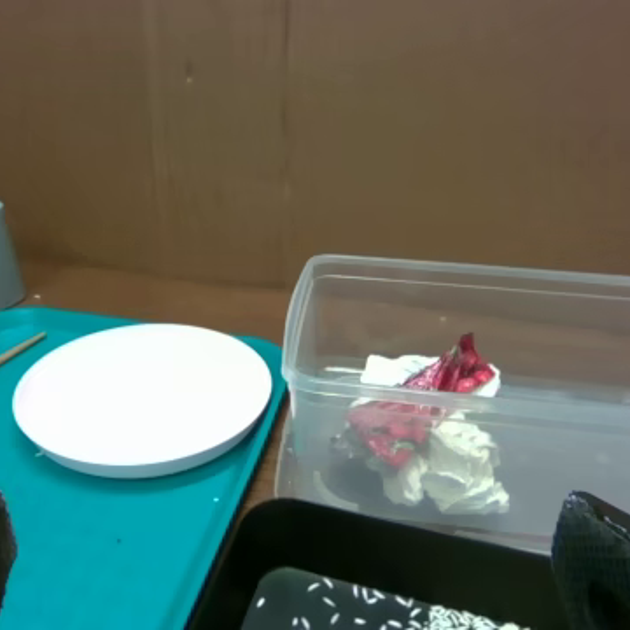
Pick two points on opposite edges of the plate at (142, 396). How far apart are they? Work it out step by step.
Actual size: about 17.8 cm
Opposite edges: (13, 400), (266, 400)
Size in pixels = 266 - 13 = 253 px
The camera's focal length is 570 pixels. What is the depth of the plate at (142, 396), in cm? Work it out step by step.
Depth = focal length * actual size / size in pixels = 570 * 17.8 / 253 = 40.1 cm
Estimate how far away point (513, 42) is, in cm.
49.3
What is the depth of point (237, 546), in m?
0.274
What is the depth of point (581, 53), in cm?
48.4
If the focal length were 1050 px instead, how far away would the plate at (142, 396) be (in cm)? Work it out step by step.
Depth = focal length * actual size / size in pixels = 1050 * 17.8 / 253 = 73.9 cm
